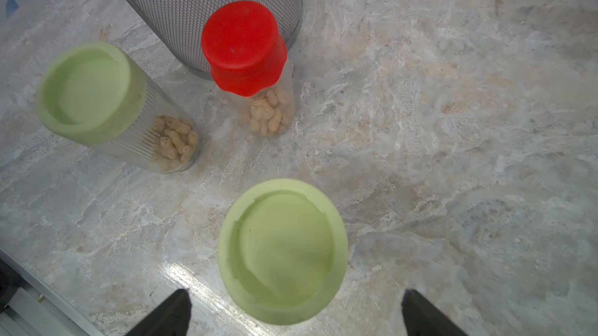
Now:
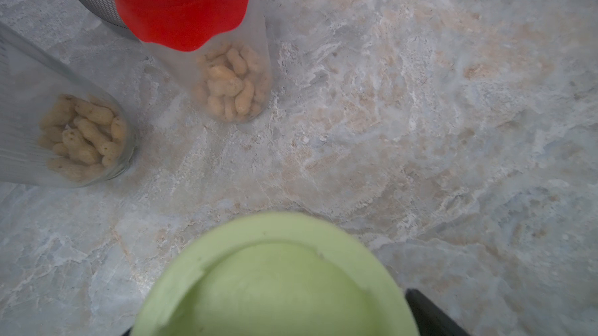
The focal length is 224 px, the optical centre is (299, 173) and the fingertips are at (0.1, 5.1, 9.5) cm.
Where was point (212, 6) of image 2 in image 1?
[263, 75]
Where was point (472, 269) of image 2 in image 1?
[437, 257]
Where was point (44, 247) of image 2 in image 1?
[136, 213]
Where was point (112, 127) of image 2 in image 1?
[189, 136]
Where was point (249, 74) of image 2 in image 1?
[279, 105]
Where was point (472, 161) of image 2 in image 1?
[443, 175]
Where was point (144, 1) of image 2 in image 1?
[228, 74]
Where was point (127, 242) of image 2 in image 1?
[188, 214]
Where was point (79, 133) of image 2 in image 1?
[169, 139]
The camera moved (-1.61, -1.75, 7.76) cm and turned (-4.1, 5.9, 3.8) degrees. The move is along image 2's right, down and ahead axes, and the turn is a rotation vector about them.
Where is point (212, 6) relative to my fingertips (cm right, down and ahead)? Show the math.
Same point in image 1: (263, 75)
Lens distortion: small
With the camera's turn undone = (263, 75) rotated by (4.1, -5.9, -3.8) degrees = (230, 56)
Parallax in y = 56 - 6 = 50 px
Pixels from centre = 56 - 173 = -117 px
Depth = (focal length * move down - pixels from centre * move ahead) / parallax = (224 * (-1.75) - (-117) * 7.76) / 50 = (-392 - (-907.92)) / 50 = 515.92 / 50 = 10.3 cm
Right of the camera ≈ -4.0 cm
Down from the camera ≈ -7.2 cm
Offset = (right, down, depth) - fingertips = (-4.0, -7.2, 10.3) - (0.1, 5.1, 9.5) = (-4.1, -12.3, 0.8) cm
Between the fingers? no
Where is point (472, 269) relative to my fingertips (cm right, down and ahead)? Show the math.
Same point in image 1: (437, 257)
Lens distortion: small
With the camera's turn undone = (437, 257) rotated by (4.1, -5.9, -3.8) degrees = (409, 227)
Parallax in x = 409 - 472 = -63 px
Pixels from centre = 409 - 299 = 110 px
Depth = (focal length * move right - pixels from centre * move ahead) / parallax = (224 * (-1.61) - 110 * 7.76) / (-63) = (-360.64 - 853.6) / (-63) = -1214.24 / (-63) = 19.3 cm
Right of the camera ≈ 15.0 cm
Down from the camera ≈ 7.7 cm
Offset = (right, down, depth) - fingertips = (15.0, 7.7, 19.3) - (0.1, 5.1, 9.5) = (14.9, 2.6, 9.8) cm
Between the fingers? no
